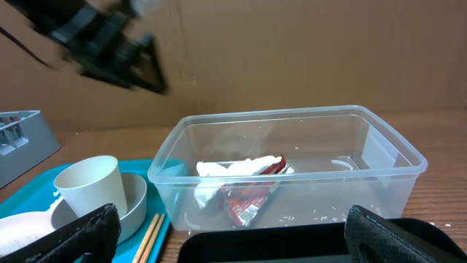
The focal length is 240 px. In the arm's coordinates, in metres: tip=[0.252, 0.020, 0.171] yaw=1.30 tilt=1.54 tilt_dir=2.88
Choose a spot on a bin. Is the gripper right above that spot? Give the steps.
Bin: at (292, 139)
Spot straight below the gripper: below the image
Offset right in the image ≈ 0.094 m
Offset up in the image ≈ 0.308 m
Image right, in the arm's axes = (cos(yaw), sin(yaw)) = (cos(1.30), sin(1.30)) = (0.267, 0.964)
Image up, in the arm's axes = (-sin(yaw), cos(yaw)) = (-0.964, 0.267)
Move = offset right * image right + offset up * image up = 0.094 * (0.267, 0.964) + 0.308 * (-0.964, 0.267) = (-0.272, 0.173) m
Goal = tip + move = (0.252, 0.020) + (-0.272, 0.173) = (-0.020, 0.193) m
Length of the move = sqrt((-0.272)^2 + 0.173^2) = 0.322 m
Lined up (within 0.02 m)? 0.322 >= 0.02, so no
